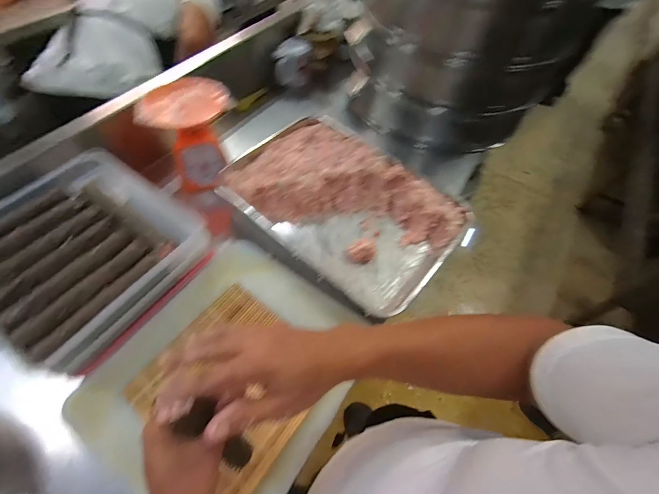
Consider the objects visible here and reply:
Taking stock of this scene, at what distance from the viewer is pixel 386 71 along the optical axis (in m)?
0.825

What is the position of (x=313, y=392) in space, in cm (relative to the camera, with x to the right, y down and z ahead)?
(-1.5, 13.5, 29.2)

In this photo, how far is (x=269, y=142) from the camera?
73.3 cm

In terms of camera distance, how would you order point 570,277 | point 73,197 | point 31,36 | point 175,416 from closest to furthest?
point 175,416 < point 73,197 < point 31,36 < point 570,277

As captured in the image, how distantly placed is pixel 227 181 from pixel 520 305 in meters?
1.532

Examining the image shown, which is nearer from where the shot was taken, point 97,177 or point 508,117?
point 97,177

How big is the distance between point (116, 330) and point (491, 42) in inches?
38.84

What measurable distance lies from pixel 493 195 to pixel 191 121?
1868mm

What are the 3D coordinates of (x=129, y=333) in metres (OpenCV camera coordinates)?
(-0.332, 0.144, 0.521)

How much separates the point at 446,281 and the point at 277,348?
1417mm

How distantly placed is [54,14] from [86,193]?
3.738ft

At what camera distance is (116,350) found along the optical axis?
50.8 cm

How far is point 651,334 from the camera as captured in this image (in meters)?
1.142

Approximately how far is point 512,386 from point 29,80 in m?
1.305

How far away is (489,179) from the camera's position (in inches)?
78.26

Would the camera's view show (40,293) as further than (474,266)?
No

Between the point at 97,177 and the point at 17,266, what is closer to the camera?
the point at 17,266

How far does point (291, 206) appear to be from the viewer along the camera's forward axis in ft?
2.266

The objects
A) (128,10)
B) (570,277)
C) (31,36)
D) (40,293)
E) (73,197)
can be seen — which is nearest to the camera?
(40,293)

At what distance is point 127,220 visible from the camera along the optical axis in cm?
53.8

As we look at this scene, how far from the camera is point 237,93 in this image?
1144mm

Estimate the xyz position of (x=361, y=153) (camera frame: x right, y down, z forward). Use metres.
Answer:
(0.071, -0.209, 0.705)

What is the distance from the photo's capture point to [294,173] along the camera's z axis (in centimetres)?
67.9
